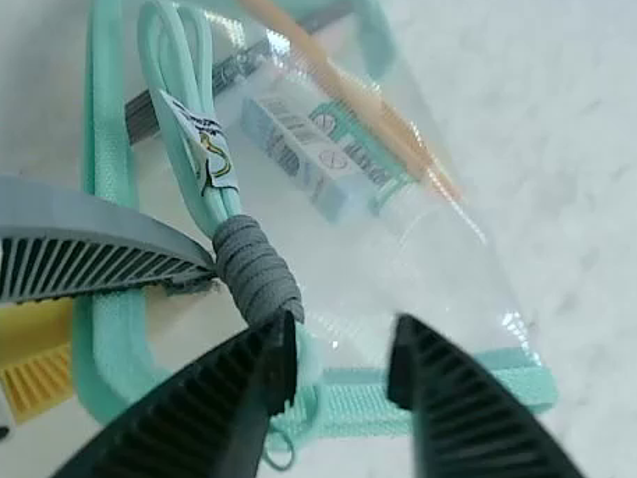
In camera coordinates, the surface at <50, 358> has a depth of 165 millimetres.
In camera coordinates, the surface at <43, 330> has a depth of 166 millimetres.
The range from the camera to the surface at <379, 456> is 286 millimetres.
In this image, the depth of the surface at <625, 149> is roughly 302 millimetres.
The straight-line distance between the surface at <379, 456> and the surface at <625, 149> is 187 millimetres.
